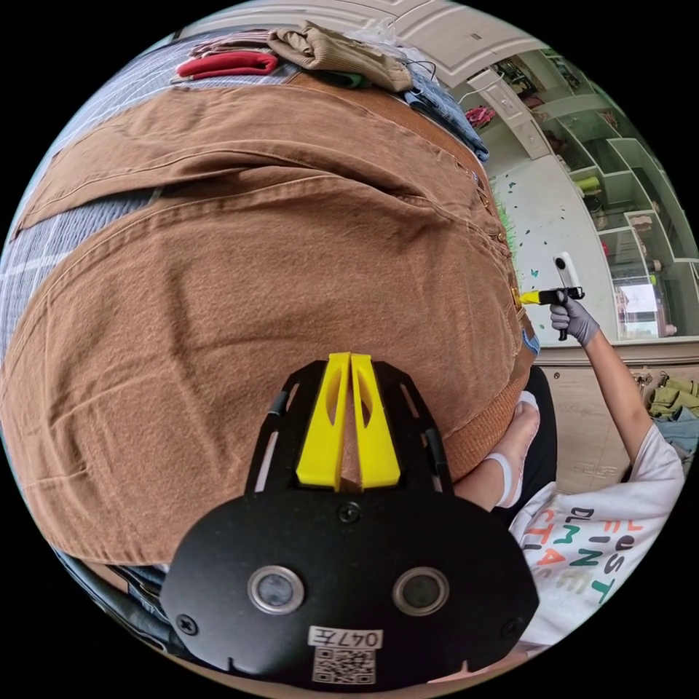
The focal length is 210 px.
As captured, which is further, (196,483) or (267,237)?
(267,237)

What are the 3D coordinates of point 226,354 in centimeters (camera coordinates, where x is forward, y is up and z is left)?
(24.9, 0.2, 17.0)

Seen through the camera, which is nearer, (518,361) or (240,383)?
(240,383)

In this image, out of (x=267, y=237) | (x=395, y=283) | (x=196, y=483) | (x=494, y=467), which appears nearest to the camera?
(x=196, y=483)

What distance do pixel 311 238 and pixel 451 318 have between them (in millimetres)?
355

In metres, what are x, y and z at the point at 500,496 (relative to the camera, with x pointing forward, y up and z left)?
(0.472, -0.467, -0.492)

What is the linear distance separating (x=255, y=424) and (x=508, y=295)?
32.01 inches

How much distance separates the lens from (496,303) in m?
0.55

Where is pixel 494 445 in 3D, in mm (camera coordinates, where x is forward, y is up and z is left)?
(587, -322, -511)

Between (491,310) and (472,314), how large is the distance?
0.360 ft

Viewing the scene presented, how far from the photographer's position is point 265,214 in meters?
0.28

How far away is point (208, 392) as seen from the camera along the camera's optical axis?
0.23 metres

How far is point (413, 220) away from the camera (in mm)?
359

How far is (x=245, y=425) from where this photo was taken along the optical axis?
0.847ft

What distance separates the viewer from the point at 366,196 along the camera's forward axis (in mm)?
292

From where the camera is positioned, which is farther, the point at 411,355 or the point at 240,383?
the point at 411,355

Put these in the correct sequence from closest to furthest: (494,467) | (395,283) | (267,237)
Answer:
(267,237) → (395,283) → (494,467)

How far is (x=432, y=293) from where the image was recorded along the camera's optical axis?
0.43 meters

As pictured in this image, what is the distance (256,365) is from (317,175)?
314mm

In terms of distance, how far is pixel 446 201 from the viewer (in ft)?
1.60

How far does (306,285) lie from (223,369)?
0.17 meters

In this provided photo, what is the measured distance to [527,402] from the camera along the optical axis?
648 mm

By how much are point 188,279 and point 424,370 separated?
44.0 cm
